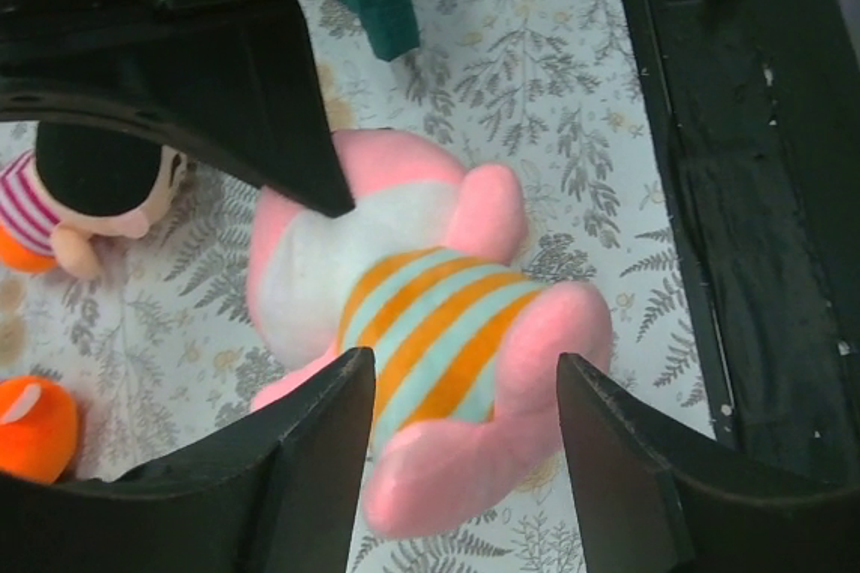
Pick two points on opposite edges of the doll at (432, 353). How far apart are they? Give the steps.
True span ≈ 12.3 cm
Edge pixels: (328, 219), (527, 475)
Span in pixels = √((527 - 328)² + (475 - 219)²) = 324 px
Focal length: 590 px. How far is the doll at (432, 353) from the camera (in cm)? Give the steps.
Depth = focal length · true span / span in pixels = 590 · 12.3 / 324 = 22.4 cm
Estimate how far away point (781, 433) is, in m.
0.337
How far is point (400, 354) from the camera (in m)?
0.193
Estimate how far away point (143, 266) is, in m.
0.461
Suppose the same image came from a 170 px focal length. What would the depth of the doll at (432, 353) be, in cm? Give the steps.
Depth = focal length · true span / span in pixels = 170 · 12.3 / 324 = 6.5 cm
